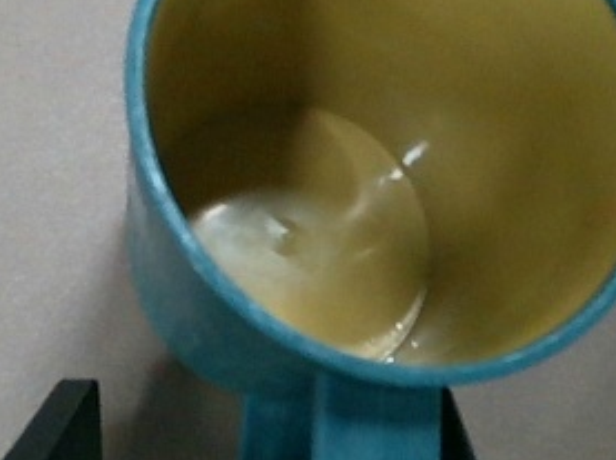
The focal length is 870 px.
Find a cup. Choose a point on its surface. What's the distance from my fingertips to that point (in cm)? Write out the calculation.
Where the fingertips would meet: at (253, 457), depth ≈ 16.4 cm
Cup: at (392, 123), depth ≈ 19.1 cm
Forward = object depth - fingertip depth = 19.1 - 16.4 = 2.7 cm
Right of the fingertips ≈ 2.9 cm
Down from the fingertips ≈ -6.4 cm
Distance = sqrt(forward^2 + right^2 + down^2) = sqrt(2.7^2 + 2.9^2 + (-6.4)^2) = 7.5 cm
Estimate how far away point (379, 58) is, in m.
0.174
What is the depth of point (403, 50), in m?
0.169
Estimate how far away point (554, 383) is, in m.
0.211
